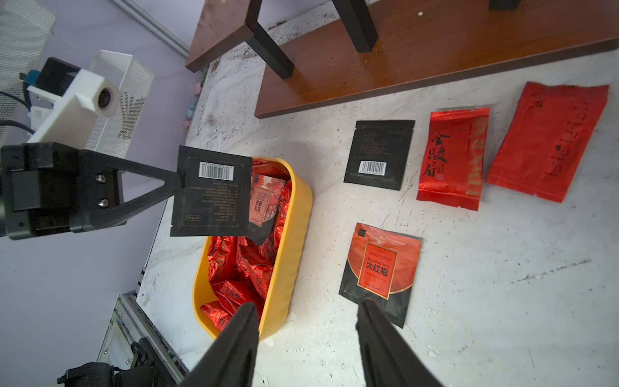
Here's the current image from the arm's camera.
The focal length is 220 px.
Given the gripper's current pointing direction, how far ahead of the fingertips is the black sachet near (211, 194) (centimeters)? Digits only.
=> 14.7
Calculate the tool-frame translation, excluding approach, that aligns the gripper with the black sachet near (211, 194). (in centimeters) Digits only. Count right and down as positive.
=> -10.5, 2.3
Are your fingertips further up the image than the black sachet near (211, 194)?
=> no
